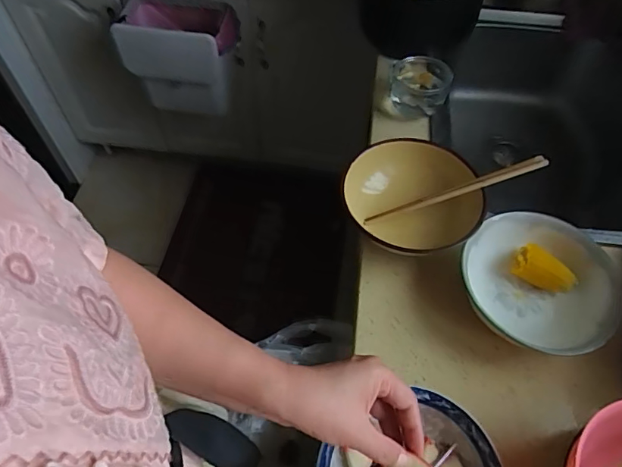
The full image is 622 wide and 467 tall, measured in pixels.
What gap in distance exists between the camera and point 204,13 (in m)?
1.127

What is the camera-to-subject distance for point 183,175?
1.674 meters

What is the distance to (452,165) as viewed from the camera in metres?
0.602

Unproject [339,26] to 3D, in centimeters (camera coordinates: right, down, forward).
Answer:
(6.4, -47.0, 104.7)

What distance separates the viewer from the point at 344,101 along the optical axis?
120.0cm

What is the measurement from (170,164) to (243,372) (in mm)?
1466

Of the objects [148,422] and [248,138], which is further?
[248,138]

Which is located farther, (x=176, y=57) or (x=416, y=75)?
(x=176, y=57)

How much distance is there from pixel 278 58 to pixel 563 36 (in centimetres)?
65.1

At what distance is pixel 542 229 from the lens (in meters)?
0.565

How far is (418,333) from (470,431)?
13.3 centimetres

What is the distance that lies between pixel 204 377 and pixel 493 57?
35.16 inches

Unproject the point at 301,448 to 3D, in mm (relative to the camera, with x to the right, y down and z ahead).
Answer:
(-14, 305, 653)

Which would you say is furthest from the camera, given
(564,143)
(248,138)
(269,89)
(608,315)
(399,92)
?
(248,138)

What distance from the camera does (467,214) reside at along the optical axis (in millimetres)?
594

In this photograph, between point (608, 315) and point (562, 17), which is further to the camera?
point (562, 17)

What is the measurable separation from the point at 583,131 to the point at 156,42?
924mm

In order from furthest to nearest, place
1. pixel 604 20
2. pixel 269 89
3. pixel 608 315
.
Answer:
pixel 269 89, pixel 604 20, pixel 608 315

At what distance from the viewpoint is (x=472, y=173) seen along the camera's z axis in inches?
23.57

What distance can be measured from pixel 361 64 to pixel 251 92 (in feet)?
1.123

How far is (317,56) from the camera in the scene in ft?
3.743

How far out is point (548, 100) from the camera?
93.6cm

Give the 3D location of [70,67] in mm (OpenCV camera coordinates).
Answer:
(-675, -466, 1285)
